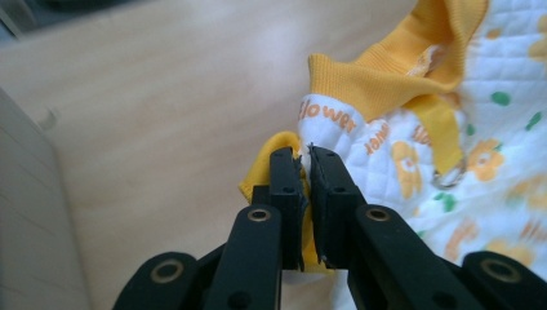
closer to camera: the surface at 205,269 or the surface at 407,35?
the surface at 205,269
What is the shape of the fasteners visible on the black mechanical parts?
The fasteners are round.
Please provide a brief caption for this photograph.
Black gripper grasping floral-patterned fabric
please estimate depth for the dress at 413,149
About 13.9 cm.
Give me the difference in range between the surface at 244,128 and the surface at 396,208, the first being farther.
10.3 cm.
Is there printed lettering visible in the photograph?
Yes
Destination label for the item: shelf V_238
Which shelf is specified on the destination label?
V_238
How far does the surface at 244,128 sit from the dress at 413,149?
Somewhere around 12.6 cm.
